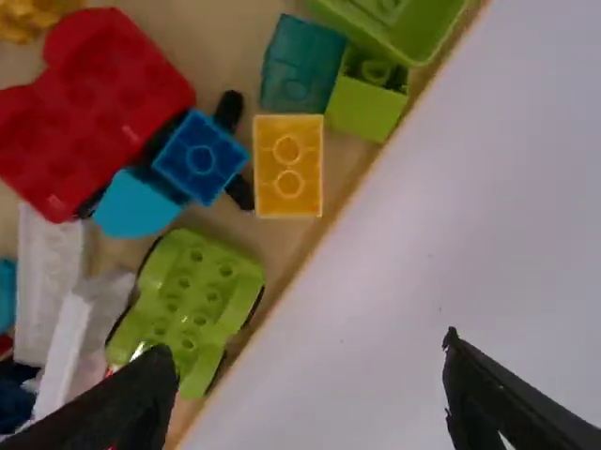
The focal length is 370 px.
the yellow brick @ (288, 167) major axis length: 48 mm
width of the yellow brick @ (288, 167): 33 mm
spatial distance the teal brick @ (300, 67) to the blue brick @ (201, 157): 63 mm
